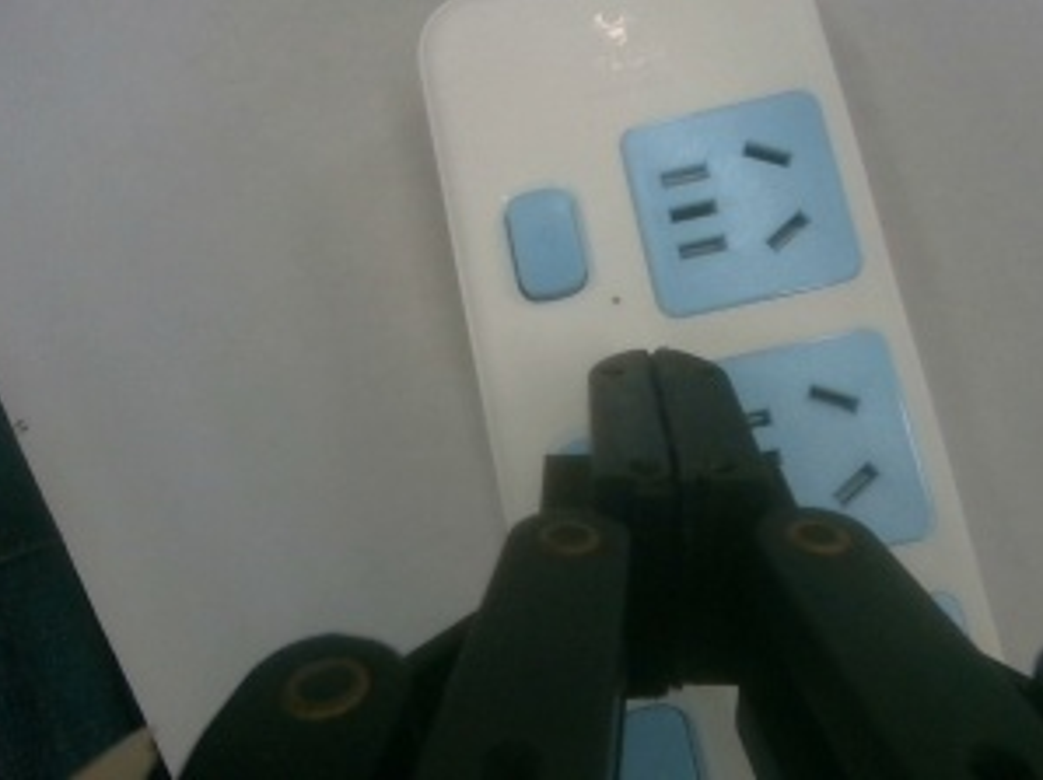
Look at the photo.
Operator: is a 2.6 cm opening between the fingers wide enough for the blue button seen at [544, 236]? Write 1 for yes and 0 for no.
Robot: 1
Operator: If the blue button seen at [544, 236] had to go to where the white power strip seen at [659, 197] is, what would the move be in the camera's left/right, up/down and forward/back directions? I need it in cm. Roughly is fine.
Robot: right 2 cm, up 1 cm and forward 0 cm
